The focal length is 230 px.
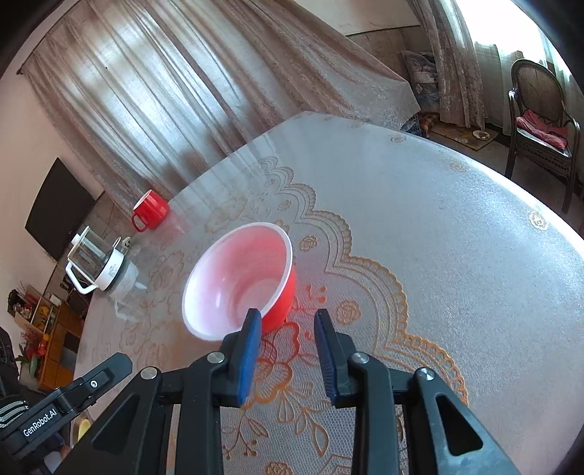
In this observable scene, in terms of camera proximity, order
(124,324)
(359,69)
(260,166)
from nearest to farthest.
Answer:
(124,324), (260,166), (359,69)

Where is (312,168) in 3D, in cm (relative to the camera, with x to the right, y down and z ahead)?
(4.0, -13.6, 33.3)

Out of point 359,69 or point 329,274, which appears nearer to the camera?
point 329,274

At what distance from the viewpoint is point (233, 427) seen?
0.477 feet

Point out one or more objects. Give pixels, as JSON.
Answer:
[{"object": "dark chair", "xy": [540, 121]}]

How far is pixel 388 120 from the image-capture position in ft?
4.316

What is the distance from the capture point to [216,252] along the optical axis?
218mm

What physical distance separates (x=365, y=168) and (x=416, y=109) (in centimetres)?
176.8

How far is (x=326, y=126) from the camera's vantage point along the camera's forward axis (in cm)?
42.5

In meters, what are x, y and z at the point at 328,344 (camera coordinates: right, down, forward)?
(0.018, 0.038, 0.090)

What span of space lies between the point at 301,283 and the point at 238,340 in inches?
5.01

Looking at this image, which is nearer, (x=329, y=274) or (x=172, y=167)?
(x=329, y=274)

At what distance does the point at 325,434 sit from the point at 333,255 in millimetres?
157

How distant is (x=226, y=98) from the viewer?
1.254 m

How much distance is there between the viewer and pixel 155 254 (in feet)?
1.425

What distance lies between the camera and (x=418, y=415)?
50 mm

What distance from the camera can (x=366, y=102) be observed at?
47.74 inches

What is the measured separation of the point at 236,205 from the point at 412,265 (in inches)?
11.67
